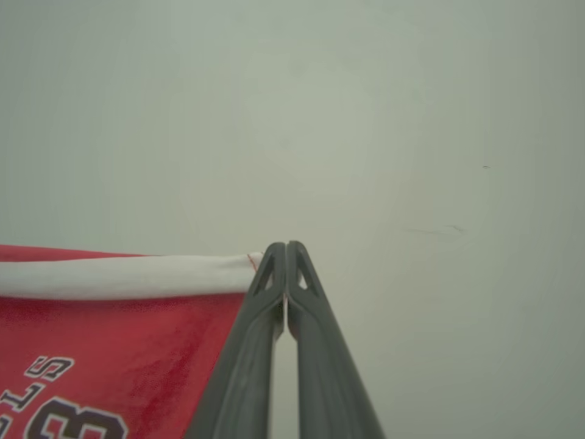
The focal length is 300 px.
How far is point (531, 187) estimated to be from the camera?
457 mm

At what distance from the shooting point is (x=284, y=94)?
55.5cm

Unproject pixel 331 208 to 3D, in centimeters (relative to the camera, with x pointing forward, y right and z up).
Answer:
(50.7, 6.7, 1.8)

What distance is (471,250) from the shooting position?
18.02 inches

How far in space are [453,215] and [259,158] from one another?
33.6 cm

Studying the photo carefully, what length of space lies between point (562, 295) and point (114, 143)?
0.80 meters

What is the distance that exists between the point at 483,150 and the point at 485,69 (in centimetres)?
14.1

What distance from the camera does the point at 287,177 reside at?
528mm

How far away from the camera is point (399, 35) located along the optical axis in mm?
542

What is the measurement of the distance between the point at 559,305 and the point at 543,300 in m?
0.02

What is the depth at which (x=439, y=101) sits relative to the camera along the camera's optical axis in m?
0.51

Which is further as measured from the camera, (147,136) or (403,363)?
(147,136)

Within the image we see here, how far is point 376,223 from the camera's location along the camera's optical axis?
1.613ft

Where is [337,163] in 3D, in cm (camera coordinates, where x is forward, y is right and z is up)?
(51.8, 7.8, 9.6)

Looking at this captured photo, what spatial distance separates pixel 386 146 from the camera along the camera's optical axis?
1.665ft

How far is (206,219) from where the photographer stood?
0.54m

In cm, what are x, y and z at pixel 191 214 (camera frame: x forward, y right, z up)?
(53.9, -17.9, 0.8)

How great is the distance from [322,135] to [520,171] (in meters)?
0.32

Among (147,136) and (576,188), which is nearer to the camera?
(576,188)

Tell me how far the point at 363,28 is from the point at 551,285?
527 millimetres
